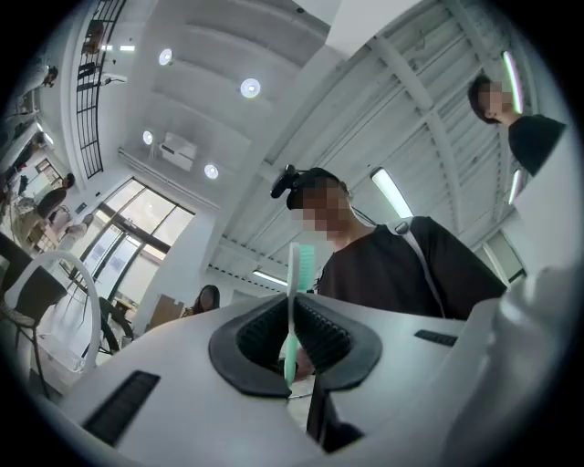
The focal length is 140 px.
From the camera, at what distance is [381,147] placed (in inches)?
54.37

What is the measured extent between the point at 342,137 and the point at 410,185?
4.414 feet

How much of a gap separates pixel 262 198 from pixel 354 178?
1368mm

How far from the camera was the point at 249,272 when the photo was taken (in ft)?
13.012

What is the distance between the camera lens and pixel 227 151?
424.7 cm

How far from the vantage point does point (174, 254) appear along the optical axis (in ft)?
11.254

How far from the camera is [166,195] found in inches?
163.77

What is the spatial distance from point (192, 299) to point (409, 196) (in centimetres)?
549.6

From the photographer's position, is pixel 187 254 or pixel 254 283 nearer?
pixel 187 254

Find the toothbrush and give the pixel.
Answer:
(293,274)

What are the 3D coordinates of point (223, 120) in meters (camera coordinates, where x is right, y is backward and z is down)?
(-2.175, -3.524, -3.498)

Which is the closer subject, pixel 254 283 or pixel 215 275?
pixel 215 275

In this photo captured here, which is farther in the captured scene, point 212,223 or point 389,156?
point 212,223

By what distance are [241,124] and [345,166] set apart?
12.844 feet

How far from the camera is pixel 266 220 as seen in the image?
2388 millimetres

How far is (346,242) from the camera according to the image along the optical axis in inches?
16.12

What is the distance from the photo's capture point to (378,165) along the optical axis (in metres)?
1.557

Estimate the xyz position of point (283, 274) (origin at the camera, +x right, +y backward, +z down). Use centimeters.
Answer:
(-17.8, -350.4, 121.4)
